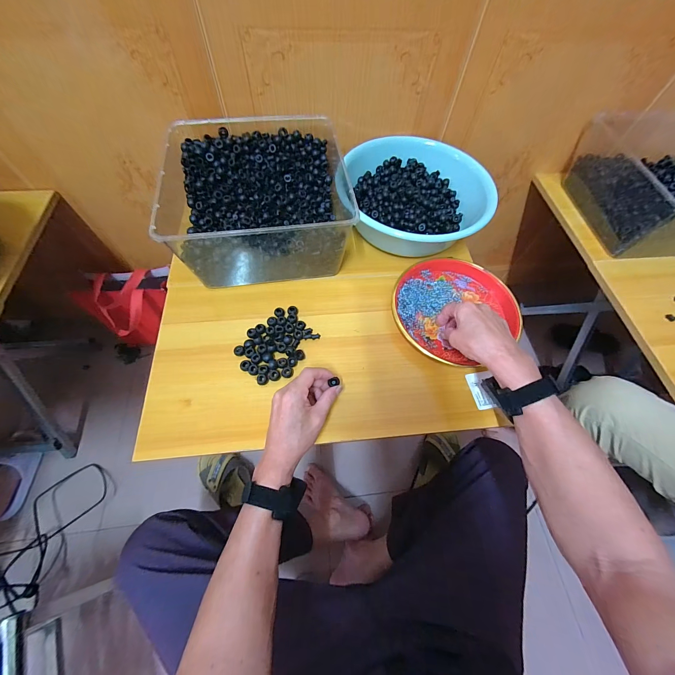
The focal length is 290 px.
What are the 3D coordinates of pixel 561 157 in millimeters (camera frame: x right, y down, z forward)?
(509, -410, 662)

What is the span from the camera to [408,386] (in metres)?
0.467

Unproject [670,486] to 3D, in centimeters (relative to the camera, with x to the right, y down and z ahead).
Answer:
(55.2, 24.7, 48.3)

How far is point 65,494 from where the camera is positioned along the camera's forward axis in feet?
2.379

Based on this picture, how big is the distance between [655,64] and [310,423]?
847 millimetres

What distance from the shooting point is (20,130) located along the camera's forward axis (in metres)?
0.494

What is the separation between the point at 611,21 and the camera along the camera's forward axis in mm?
466

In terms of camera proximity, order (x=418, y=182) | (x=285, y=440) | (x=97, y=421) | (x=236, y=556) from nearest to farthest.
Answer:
(x=236, y=556) → (x=285, y=440) → (x=418, y=182) → (x=97, y=421)

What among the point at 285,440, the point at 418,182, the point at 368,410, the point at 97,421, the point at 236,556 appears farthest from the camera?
the point at 97,421

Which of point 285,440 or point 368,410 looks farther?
point 368,410

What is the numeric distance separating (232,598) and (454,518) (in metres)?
0.423

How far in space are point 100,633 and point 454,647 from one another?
29.14 inches

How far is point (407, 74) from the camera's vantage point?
506 mm

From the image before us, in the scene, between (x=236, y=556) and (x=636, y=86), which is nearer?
(x=236, y=556)

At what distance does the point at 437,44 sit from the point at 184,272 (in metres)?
0.564

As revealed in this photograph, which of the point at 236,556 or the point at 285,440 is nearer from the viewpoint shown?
the point at 236,556

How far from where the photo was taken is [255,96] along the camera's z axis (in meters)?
0.507

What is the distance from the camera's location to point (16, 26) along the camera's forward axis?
39.1cm

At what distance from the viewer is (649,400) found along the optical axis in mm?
486

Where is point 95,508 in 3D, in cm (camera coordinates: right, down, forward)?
(-59.5, 42.0, 71.4)

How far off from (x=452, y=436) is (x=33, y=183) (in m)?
1.153

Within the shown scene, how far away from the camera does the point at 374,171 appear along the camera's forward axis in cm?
61.0

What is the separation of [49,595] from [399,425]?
0.840 meters
